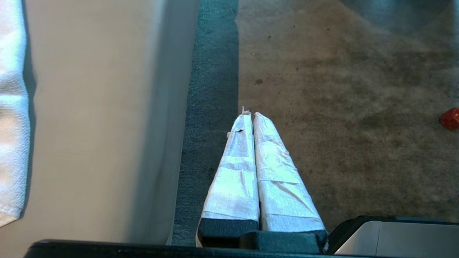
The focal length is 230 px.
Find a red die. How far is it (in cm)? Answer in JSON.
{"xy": [450, 117], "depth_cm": 68.3}
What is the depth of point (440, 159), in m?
0.678
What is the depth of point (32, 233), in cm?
23.1
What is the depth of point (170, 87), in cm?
35.8
